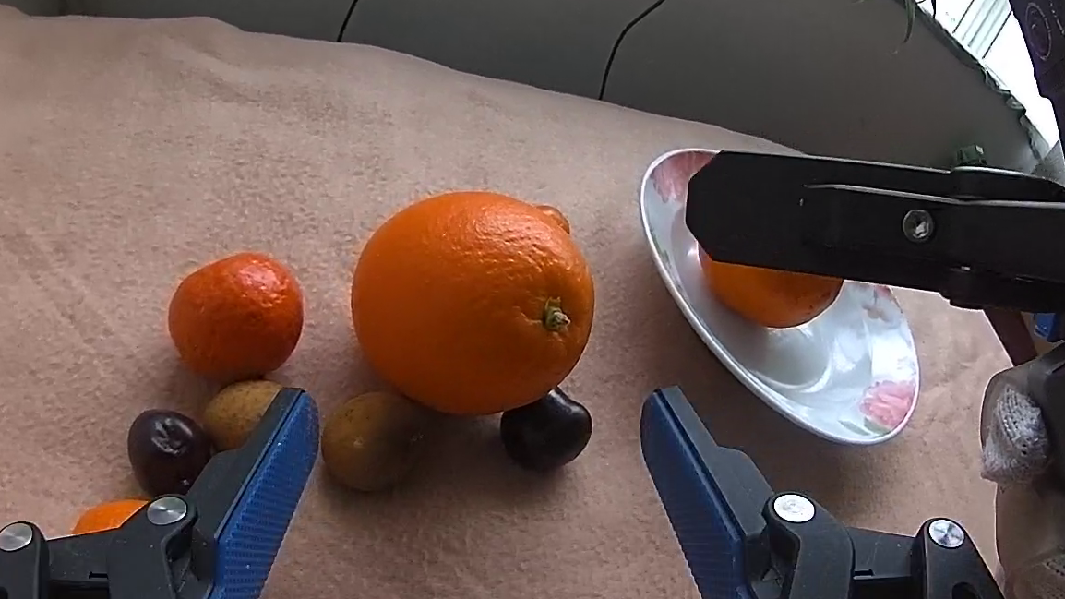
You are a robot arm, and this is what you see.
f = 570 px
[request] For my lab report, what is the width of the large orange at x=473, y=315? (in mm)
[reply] 64mm
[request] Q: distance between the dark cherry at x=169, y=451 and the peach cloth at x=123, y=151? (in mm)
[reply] 139mm
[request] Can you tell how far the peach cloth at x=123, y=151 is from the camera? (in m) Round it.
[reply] 0.20m
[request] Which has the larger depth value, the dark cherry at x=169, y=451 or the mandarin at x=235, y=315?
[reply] the mandarin
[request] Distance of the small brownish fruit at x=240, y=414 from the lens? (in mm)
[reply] 133mm
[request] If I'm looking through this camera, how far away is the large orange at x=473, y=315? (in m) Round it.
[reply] 0.13m
